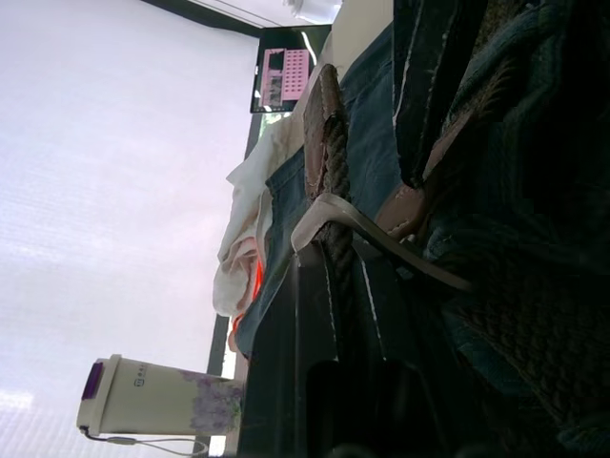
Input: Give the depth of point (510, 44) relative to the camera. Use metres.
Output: 0.119 metres
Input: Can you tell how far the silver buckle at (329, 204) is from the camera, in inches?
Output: 3.6 inches
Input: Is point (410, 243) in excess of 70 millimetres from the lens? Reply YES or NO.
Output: YES
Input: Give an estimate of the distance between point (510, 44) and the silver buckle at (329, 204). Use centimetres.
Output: 8.5 centimetres
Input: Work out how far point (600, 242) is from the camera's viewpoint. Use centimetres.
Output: 9.0 centimetres
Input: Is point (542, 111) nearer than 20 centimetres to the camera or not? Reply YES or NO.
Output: YES
